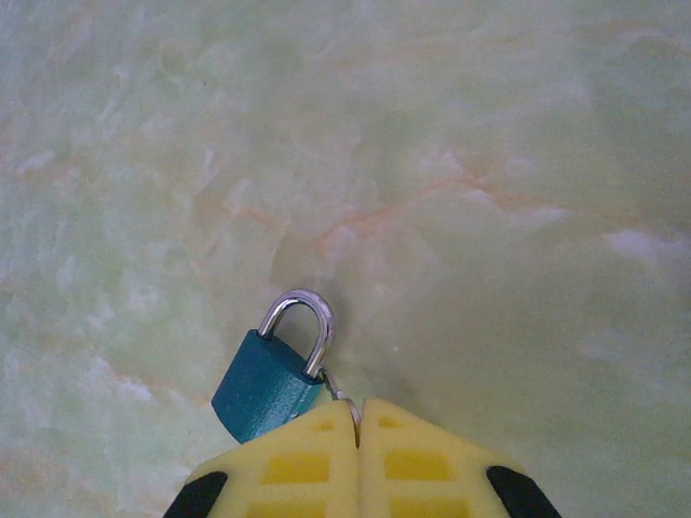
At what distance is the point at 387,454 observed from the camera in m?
0.067

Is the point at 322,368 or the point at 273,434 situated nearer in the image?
the point at 273,434

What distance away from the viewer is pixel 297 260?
118 mm

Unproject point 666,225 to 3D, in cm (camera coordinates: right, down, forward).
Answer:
(6.1, -0.7, 8.0)

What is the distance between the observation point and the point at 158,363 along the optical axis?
0.457 ft

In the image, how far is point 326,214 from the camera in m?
0.116

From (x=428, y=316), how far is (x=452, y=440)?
0.034 meters

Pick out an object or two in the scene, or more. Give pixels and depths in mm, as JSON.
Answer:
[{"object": "small teal metal padlock", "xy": [265, 386], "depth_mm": 104}]

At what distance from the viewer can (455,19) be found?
4.13 inches

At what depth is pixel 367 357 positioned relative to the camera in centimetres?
10.5

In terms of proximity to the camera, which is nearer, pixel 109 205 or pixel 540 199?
pixel 540 199

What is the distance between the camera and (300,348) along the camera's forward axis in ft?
0.374

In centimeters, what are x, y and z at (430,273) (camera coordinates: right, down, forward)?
(1.9, 0.3, 10.0)

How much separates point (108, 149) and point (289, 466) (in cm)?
15.3

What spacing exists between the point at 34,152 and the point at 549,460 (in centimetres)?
23.5

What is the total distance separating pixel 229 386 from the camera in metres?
0.109

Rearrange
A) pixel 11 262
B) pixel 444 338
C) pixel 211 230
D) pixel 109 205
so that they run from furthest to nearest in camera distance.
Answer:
pixel 11 262
pixel 109 205
pixel 211 230
pixel 444 338

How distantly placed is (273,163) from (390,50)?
0.150 ft
